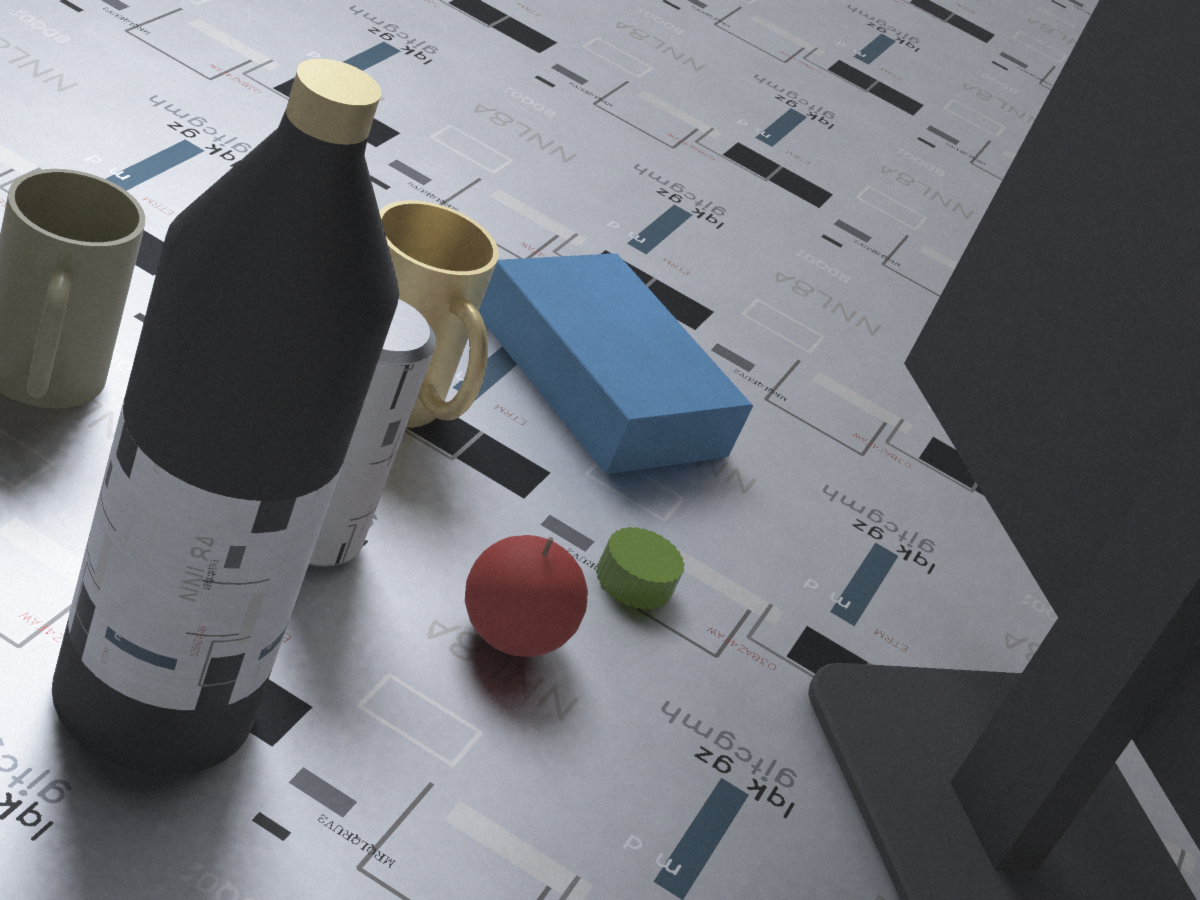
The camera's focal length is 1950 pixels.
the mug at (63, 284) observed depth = 0.914 meters
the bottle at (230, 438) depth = 0.714 meters
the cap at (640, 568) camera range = 1.008 meters
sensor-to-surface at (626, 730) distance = 0.938 meters
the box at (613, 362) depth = 1.113 meters
